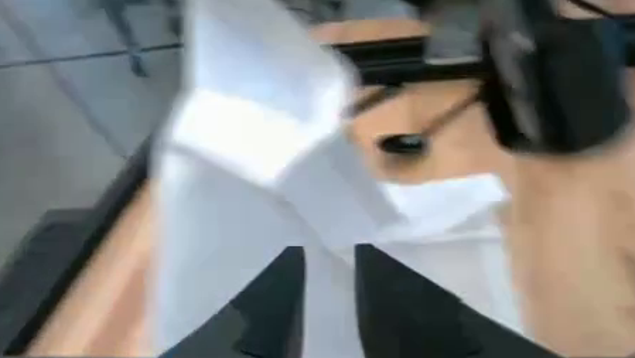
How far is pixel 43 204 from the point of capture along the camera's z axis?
191.8 centimetres

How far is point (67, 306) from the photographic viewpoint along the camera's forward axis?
36.8 cm

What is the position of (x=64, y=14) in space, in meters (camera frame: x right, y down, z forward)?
(-2.234, -1.448, 3.910)

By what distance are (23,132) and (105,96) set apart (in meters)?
0.488

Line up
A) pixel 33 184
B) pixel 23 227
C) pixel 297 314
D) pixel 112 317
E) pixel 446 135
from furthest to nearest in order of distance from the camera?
pixel 33 184, pixel 23 227, pixel 446 135, pixel 112 317, pixel 297 314

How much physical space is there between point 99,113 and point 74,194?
0.673 m

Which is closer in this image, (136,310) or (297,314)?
(297,314)

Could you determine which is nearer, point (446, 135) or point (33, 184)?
point (446, 135)

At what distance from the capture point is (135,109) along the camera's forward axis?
2.384 meters

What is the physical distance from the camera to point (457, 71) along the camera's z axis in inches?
19.74

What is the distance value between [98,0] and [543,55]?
4610 mm

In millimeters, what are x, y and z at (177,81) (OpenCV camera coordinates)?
(-792, -550, 2550)

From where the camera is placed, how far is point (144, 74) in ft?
8.864

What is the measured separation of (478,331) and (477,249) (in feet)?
0.935

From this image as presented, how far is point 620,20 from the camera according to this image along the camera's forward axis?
0.500 metres

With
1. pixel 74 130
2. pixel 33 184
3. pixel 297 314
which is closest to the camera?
pixel 297 314

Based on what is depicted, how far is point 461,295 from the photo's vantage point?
12.16 inches

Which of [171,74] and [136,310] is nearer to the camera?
[136,310]

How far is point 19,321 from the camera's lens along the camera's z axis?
345 millimetres

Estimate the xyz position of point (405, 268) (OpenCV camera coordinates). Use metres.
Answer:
(0.017, 0.018, 0.091)

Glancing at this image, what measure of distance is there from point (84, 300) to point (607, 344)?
375mm

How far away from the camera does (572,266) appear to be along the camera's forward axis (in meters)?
0.309

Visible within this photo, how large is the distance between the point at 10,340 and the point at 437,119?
41.7 centimetres
